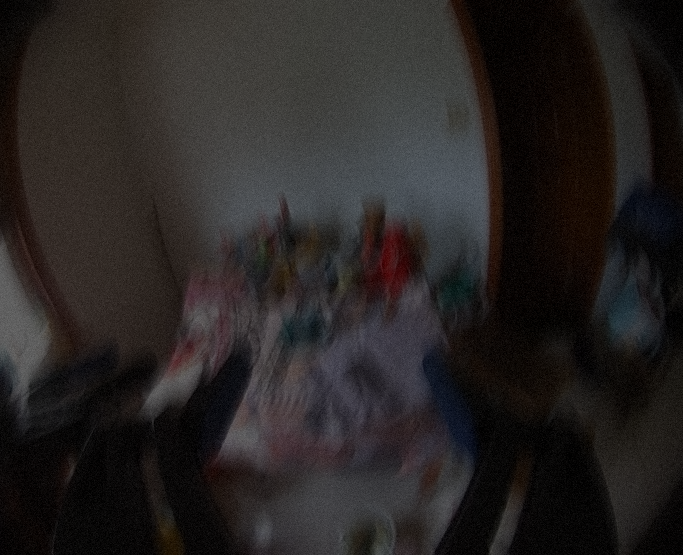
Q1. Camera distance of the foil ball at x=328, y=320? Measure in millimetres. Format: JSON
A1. {"result_mm": 629}

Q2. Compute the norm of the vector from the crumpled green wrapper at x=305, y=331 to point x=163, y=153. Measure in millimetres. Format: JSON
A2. {"result_mm": 1021}

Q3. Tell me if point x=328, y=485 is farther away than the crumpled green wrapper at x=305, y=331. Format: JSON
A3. {"result": true}

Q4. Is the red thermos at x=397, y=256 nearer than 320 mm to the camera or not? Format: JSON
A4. {"result": false}

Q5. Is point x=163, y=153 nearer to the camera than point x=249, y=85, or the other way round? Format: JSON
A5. {"result": "point x=249, y=85"}

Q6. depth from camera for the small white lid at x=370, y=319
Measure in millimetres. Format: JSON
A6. {"result_mm": 664}

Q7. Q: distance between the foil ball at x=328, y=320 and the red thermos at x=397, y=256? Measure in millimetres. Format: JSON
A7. {"result_mm": 242}

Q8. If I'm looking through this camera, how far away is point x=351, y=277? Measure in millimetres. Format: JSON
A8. {"result_mm": 780}

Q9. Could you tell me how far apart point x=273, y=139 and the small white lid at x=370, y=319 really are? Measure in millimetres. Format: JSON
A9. {"result_mm": 729}

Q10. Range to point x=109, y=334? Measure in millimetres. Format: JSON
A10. {"result_mm": 755}

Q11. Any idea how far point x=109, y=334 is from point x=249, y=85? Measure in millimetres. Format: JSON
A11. {"result_mm": 1112}

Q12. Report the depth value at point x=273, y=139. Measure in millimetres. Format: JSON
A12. {"result_mm": 858}

